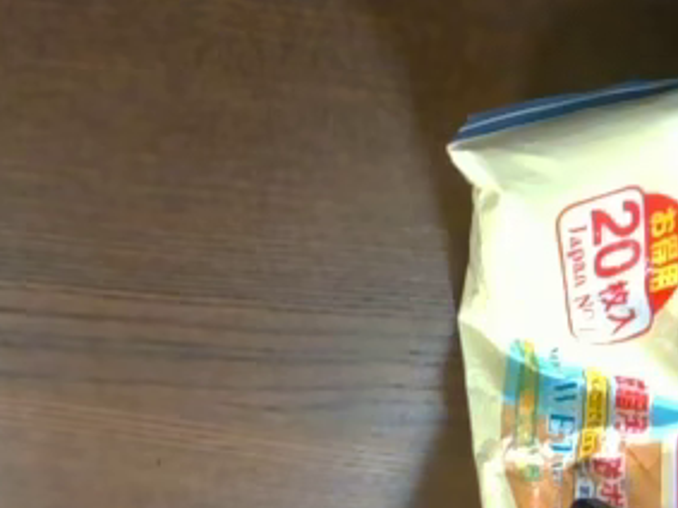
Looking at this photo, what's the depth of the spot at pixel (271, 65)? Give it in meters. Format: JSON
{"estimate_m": 0.204}
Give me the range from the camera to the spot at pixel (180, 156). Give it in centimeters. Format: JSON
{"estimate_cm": 20.8}
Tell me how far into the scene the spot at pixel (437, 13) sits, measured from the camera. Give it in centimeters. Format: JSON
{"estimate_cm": 20.6}
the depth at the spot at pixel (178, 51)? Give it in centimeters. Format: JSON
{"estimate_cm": 19.9}
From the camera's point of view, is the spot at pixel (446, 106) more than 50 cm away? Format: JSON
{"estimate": false}
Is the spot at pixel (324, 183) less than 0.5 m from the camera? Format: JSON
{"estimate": true}
